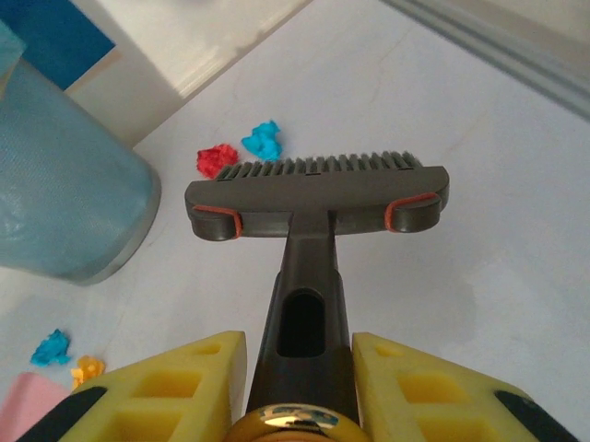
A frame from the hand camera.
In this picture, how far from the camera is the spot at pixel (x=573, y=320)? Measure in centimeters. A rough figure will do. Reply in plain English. The range from the camera to the spot at pixel (x=573, y=320) is 24 centimeters.
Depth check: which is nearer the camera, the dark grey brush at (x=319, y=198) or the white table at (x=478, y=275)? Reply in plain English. Comparing the dark grey brush at (x=319, y=198) with the white table at (x=478, y=275), the nearer to the camera is the dark grey brush.
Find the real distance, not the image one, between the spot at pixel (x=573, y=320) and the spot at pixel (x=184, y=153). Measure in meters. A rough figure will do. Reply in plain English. The real-world distance between the spot at pixel (x=573, y=320) and the spot at pixel (x=184, y=153) is approximately 0.50 meters.
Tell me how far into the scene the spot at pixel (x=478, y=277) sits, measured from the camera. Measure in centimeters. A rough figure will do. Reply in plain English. From the viewpoint of this photo, the spot at pixel (x=478, y=277) is 28 centimeters away.
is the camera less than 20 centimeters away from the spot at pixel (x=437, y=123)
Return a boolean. false
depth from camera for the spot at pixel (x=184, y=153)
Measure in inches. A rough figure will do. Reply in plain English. Relative to the camera, the spot at pixel (x=184, y=153) sits at a depth of 22 inches.
